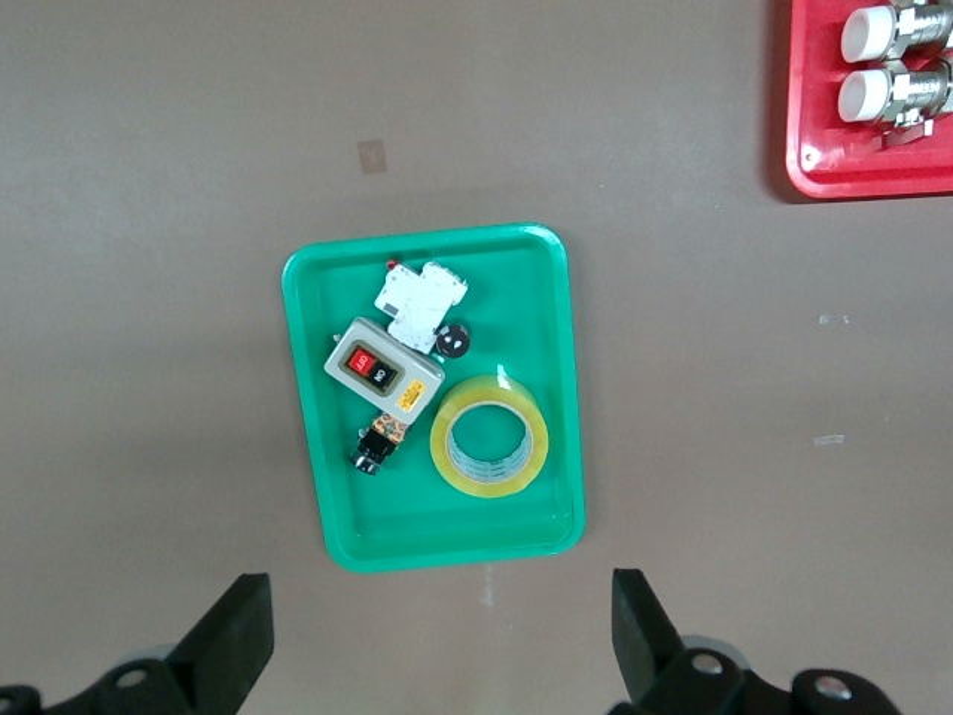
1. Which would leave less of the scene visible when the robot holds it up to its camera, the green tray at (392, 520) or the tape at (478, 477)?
the green tray
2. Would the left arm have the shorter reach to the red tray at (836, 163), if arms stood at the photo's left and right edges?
no
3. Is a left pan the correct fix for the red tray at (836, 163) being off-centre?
no
